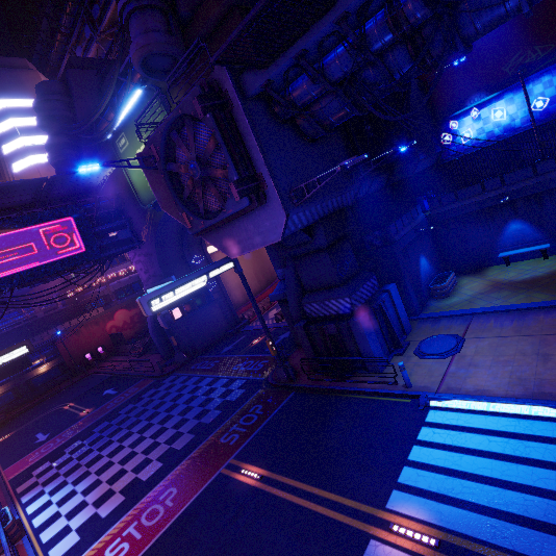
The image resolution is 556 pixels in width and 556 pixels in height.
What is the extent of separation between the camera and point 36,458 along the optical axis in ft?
74.3

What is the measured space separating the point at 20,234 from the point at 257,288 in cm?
2189

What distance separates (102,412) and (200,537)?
19.0m

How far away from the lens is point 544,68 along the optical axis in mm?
20629

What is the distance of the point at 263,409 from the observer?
16.3 m

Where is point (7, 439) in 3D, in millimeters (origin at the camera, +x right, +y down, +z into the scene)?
(-23272, 13976, 29648)

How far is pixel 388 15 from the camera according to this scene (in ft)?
28.6

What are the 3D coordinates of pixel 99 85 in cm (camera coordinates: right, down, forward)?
(-1562, -1688, 2984)

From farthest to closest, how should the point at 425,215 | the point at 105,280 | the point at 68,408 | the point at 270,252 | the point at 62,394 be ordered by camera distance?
the point at 105,280
the point at 62,394
the point at 68,408
the point at 425,215
the point at 270,252

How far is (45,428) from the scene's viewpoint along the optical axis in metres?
28.3

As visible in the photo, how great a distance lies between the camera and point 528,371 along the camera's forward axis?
1094 centimetres

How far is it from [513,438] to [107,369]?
132 ft

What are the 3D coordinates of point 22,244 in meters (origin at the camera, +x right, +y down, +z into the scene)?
(-17.16, -2.29, 23.07)

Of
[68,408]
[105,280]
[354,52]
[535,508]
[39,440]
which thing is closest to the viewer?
[535,508]

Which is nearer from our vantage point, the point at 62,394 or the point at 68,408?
the point at 68,408

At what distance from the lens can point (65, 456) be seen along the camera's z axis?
828 inches

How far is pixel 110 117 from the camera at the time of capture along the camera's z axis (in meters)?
25.9

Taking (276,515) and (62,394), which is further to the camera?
(62,394)

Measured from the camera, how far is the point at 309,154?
43.9ft

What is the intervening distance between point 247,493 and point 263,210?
991 cm

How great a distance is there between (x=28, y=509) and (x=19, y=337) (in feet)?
107

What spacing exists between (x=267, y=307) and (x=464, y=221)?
21000 millimetres
